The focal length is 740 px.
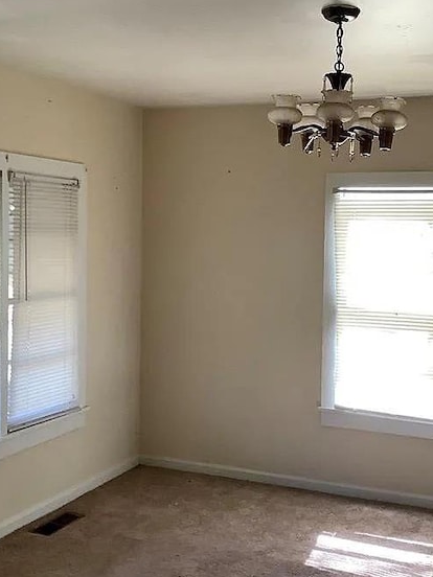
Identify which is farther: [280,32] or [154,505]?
[154,505]

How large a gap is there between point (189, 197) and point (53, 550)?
94.5 inches

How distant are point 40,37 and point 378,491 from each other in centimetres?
329

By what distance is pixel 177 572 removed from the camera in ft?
12.0

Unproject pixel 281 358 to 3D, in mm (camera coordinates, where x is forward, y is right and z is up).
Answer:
(4863, 431, -457)

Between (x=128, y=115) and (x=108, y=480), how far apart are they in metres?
2.44

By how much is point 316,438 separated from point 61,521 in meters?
1.65

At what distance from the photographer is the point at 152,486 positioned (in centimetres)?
488

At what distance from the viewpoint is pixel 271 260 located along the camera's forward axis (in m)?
4.85

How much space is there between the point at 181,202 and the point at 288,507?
2126mm

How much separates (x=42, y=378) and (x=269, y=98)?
2190mm

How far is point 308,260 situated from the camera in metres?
4.74

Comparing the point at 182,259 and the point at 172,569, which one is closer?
the point at 172,569

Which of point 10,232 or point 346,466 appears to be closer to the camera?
point 10,232

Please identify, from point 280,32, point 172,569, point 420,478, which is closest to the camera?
point 280,32

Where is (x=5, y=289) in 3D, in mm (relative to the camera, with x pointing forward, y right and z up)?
(3952, -1110, -2)

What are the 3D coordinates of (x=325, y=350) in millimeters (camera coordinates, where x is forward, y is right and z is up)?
(4714, 699, -398)

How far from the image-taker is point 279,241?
4811 millimetres

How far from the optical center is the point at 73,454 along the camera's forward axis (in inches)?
182

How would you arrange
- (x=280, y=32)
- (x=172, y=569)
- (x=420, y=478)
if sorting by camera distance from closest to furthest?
(x=280, y=32), (x=172, y=569), (x=420, y=478)

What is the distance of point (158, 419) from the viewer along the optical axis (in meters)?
5.30

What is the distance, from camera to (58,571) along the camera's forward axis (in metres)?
3.64

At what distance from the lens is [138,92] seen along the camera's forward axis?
4518mm
